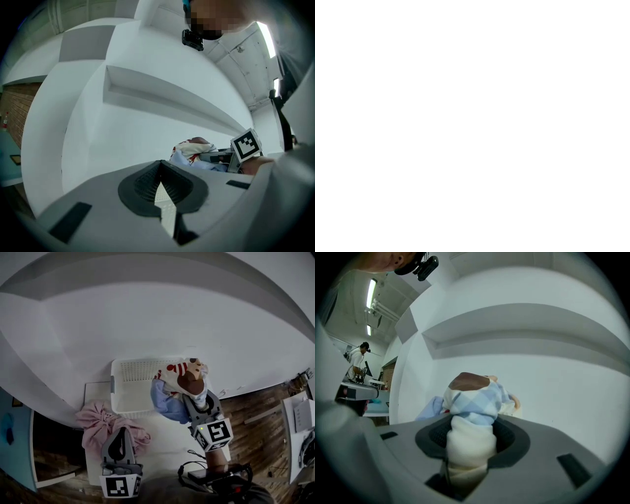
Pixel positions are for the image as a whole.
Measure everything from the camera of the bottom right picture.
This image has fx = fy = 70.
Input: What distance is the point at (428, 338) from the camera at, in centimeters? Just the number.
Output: 47.5
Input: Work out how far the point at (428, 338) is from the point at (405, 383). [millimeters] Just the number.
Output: 364
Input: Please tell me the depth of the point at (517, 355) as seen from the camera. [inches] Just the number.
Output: 11.7
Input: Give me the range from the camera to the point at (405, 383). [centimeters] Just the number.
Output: 35.4
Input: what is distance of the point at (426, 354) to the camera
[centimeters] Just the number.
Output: 47.7
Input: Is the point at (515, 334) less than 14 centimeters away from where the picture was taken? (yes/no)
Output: No.
